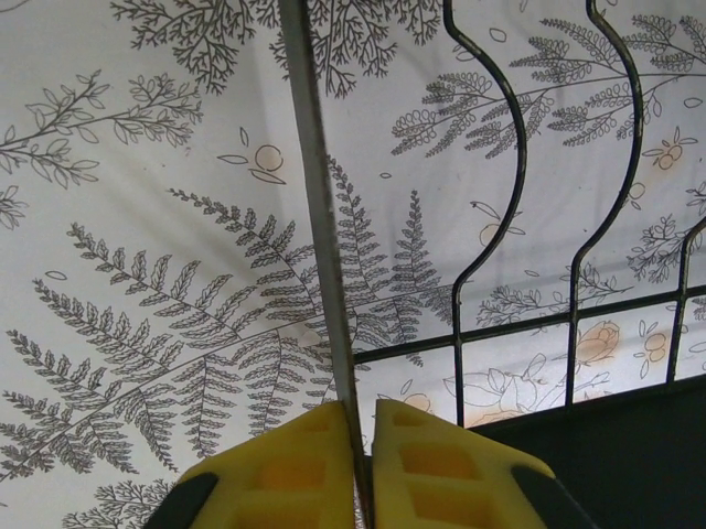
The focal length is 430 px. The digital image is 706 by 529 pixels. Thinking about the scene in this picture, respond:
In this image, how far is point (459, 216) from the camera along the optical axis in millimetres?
134

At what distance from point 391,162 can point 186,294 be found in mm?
72

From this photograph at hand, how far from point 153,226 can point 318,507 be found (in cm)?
9.2

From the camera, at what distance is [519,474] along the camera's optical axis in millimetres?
62

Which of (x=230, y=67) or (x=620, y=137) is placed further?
(x=620, y=137)

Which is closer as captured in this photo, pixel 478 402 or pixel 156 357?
pixel 156 357

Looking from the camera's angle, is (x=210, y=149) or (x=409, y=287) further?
(x=409, y=287)

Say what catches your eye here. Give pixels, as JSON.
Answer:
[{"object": "thin grey upright strip", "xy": [320, 220]}]

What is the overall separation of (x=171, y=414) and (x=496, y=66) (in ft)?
0.481

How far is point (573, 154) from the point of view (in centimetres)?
13.4

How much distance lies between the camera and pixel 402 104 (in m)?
0.120

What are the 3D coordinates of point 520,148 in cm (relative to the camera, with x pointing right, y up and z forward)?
(5.0, 3.6, 13.0)

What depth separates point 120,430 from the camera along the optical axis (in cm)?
13.8

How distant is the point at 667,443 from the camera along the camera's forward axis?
124mm

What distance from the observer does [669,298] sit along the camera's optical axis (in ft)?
0.524

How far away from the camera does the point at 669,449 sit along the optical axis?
0.123 m

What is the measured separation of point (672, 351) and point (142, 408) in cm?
19.7

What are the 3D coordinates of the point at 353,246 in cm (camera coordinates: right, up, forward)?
(-0.1, 0.6, 13.1)
